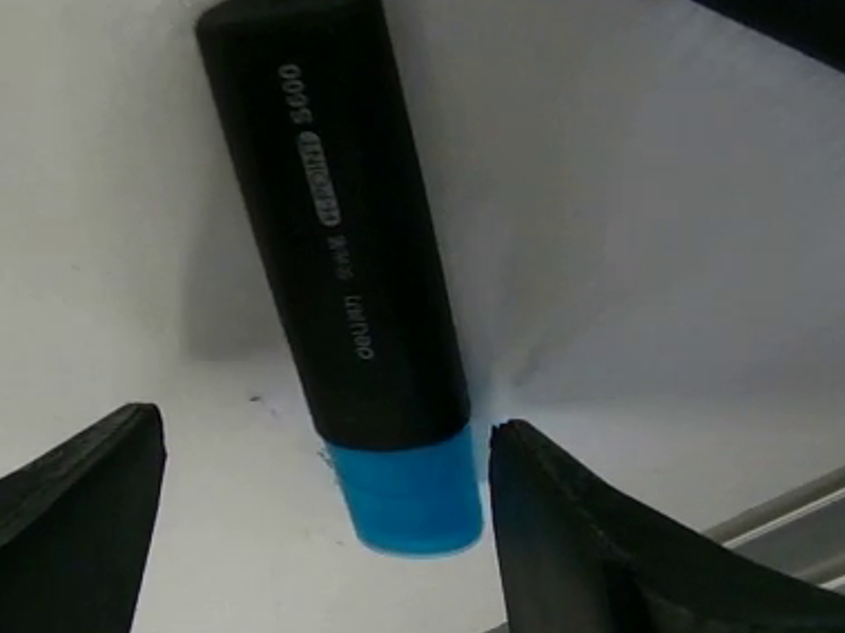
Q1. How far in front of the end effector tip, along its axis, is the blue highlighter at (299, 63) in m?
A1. 0.010 m.

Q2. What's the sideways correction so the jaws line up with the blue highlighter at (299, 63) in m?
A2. Left 0.001 m.

